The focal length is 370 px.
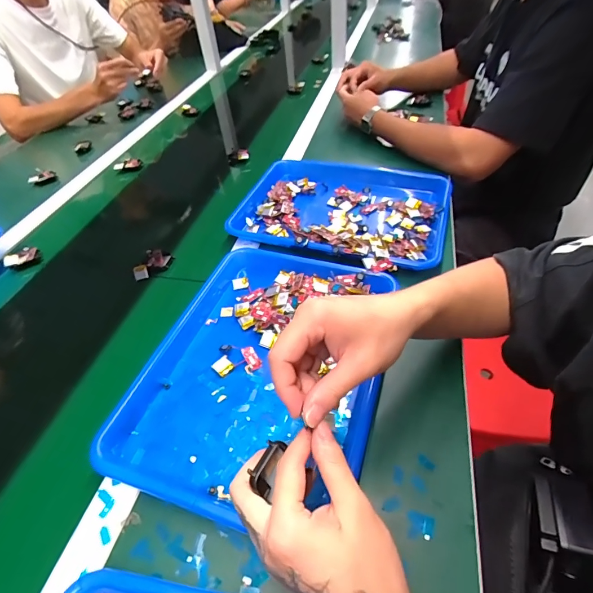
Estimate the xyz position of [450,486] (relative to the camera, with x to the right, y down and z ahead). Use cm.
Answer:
(14.0, 17.4, 33.8)

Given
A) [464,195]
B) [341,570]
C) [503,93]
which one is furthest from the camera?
[464,195]

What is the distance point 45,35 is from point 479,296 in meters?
1.283

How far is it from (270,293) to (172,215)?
40.55 inches

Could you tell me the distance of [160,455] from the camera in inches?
14.39

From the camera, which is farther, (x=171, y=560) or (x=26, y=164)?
(x=26, y=164)

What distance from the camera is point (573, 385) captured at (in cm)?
31.4

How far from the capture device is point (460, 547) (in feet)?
1.000

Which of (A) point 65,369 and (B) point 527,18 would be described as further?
(A) point 65,369

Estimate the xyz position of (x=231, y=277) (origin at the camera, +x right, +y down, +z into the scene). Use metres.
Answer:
(-0.096, -0.029, 0.544)

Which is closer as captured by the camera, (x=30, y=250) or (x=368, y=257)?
(x=368, y=257)

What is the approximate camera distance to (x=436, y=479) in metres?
0.344

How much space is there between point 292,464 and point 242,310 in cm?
26.4

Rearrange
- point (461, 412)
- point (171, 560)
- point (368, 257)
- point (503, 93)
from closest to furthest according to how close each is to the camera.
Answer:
point (171, 560), point (461, 412), point (368, 257), point (503, 93)

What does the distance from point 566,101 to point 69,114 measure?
1099 millimetres

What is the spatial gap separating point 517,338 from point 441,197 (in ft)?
1.145

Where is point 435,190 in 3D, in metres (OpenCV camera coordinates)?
(0.242, -0.185, 0.643)

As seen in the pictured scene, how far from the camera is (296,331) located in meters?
0.259

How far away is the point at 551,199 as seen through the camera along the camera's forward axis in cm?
81.9

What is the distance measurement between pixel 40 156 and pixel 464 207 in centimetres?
111.8

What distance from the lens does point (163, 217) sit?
1.368m

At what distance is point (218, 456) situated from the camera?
36.1cm

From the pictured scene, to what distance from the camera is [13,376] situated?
105.6 cm
